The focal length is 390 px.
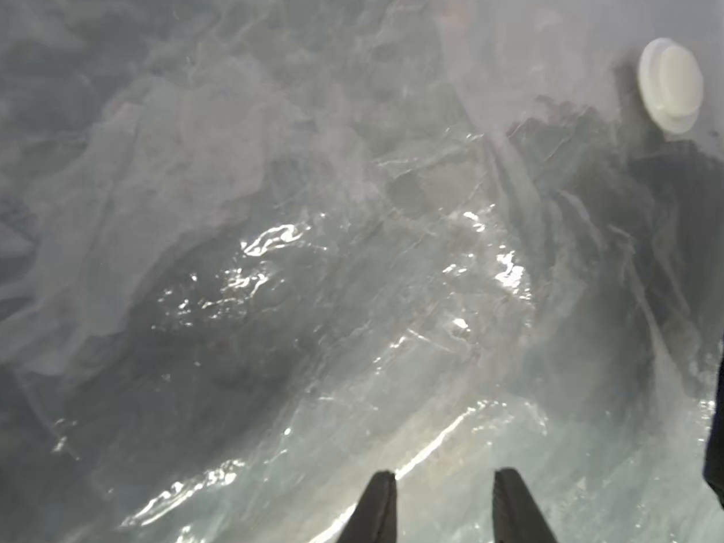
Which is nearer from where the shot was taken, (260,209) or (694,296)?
(260,209)

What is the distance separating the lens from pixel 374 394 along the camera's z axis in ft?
0.510

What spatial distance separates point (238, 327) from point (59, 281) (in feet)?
0.161

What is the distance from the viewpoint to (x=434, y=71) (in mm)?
171

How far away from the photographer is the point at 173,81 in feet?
0.466

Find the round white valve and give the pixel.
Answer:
[669,88]

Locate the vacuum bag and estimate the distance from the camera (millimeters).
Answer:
[299,231], 151 millimeters

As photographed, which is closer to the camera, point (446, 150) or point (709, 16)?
point (446, 150)

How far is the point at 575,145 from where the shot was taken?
0.196 meters

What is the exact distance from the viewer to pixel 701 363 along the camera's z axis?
0.220m

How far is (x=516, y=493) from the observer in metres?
0.078

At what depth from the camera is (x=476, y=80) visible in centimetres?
17.8

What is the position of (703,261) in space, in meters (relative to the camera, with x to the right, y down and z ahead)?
(0.233, -0.006, 0.227)

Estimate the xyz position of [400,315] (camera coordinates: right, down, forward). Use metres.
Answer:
(0.017, 0.017, 0.161)

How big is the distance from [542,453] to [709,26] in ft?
1.032

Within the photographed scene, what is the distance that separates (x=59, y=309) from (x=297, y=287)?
6.6 cm

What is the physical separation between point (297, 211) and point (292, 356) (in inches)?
1.96

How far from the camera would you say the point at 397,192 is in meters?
0.163
